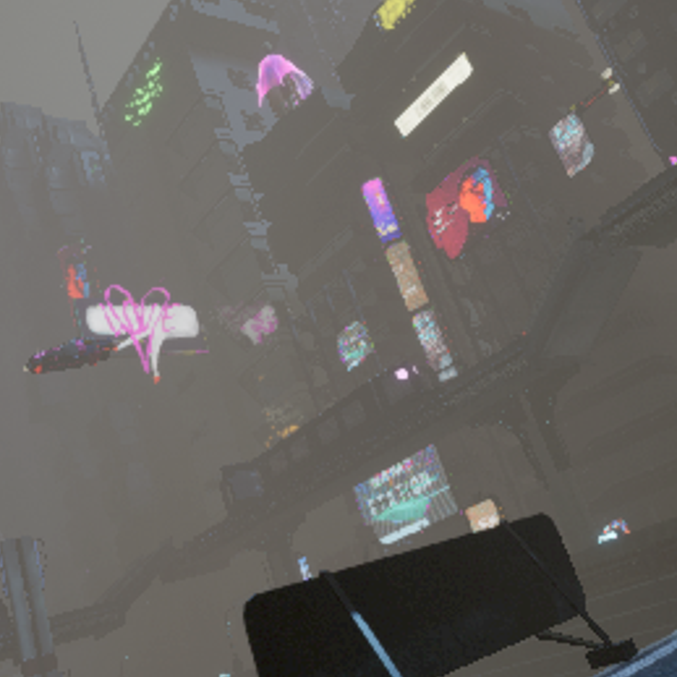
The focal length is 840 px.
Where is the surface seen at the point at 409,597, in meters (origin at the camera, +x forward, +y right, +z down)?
(14.19, 1.19, 4.36)

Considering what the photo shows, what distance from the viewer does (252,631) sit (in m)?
12.2

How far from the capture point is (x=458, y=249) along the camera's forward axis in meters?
56.1

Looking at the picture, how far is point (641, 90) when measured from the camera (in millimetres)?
46961

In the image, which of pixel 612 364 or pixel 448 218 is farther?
pixel 448 218

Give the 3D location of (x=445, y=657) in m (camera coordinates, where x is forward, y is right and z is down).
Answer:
(14.07, 1.79, 5.33)

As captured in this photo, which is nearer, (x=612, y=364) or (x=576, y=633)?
(x=576, y=633)

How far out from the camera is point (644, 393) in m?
48.2

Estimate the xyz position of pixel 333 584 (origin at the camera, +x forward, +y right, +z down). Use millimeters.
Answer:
(13176, -79, 3844)

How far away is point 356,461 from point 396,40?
1280 inches

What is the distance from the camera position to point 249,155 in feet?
251

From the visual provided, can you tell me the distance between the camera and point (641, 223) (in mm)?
37605

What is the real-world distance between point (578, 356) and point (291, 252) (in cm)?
3403

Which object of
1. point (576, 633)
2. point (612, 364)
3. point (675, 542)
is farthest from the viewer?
point (612, 364)

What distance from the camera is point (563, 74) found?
63.7 metres

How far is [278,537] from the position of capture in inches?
2484

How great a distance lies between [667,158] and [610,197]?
16.6 metres

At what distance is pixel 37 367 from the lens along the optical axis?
146ft

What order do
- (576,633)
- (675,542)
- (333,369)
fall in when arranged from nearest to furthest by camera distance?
(675,542), (576,633), (333,369)

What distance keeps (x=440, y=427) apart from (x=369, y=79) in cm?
3095

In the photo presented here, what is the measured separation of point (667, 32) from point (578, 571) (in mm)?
30236

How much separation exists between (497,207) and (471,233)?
2643 millimetres

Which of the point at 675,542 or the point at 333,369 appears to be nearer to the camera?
the point at 675,542
